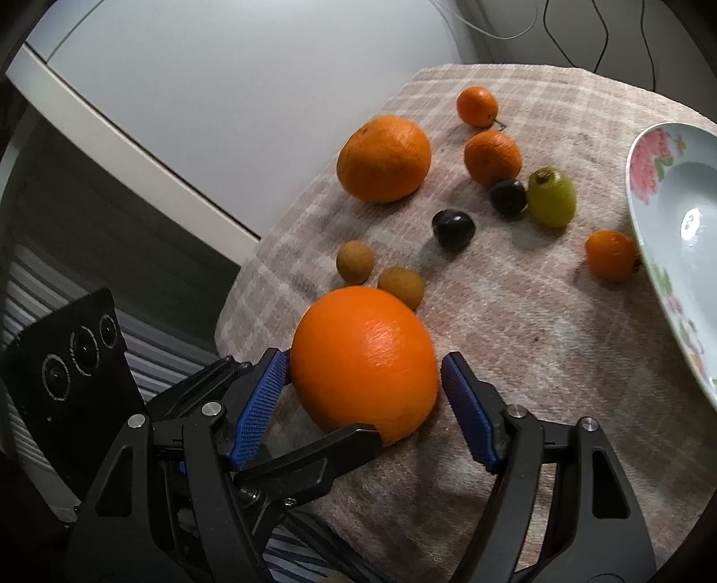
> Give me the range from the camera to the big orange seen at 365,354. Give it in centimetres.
approximately 9.4 centimetres
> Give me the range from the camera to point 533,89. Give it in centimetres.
approximately 17.9 centimetres
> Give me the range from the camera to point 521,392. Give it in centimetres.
approximately 10.1 centimetres
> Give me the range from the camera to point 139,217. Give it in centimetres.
approximately 28.0 centimetres
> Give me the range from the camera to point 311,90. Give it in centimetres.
approximately 27.9 centimetres
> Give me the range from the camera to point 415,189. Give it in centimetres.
approximately 19.3 centimetres
